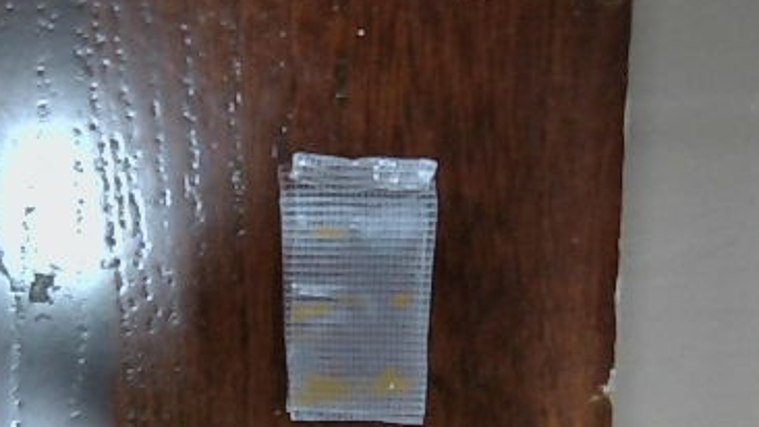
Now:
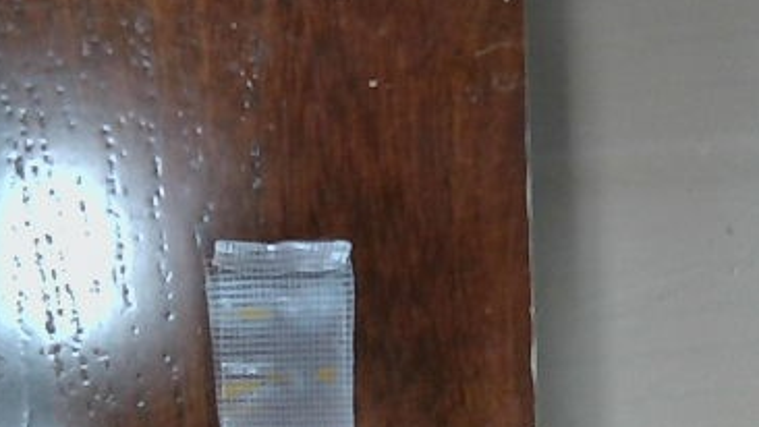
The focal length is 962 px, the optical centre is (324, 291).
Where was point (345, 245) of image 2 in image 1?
[430, 164]
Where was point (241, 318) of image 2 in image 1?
[316, 237]
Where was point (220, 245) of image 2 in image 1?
[299, 158]
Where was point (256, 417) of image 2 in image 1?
[324, 343]
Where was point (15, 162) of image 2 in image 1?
[84, 60]
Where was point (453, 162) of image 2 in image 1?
[549, 81]
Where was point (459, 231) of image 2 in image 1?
[550, 155]
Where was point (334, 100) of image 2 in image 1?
[429, 7]
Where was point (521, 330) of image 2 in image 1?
[607, 264]
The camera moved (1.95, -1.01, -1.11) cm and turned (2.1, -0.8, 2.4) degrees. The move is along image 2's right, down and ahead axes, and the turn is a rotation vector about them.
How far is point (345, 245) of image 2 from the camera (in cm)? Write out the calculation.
In image 1: (430, 164)
Lens distortion: small
Corrected for the turn = (430, 164) rotated by (-2.1, 0.8, -2.4) degrees = (438, 195)
Disparity in x = 438 - 345 = 93 px
Pixels from centre = 438 - 324 = 114 px
Depth = (focal length * move right - pixels from centre * move ahead) / disparity = (962 * 1.95 - 114 * (-1.11)) / 93 = (1875.9 - (-126.54)) / 93 = 2002.44 / 93 = 21.5 cm
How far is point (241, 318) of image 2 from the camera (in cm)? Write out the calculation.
In image 1: (316, 237)
Lens distortion: small
Corrected for the turn = (316, 237) rotated by (-2.1, 0.8, -2.4) degrees = (328, 272)
Disparity in x = 328 - 241 = 87 px
Pixels from centre = 328 - 324 = 4 px
Depth = (focal length * move right - pixels from centre * move ahead) / disparity = (962 * 1.95 - 4 * (-1.11)) / 87 = (1875.9 - (-4.44)) / 87 = 1880.34 / 87 = 21.6 cm
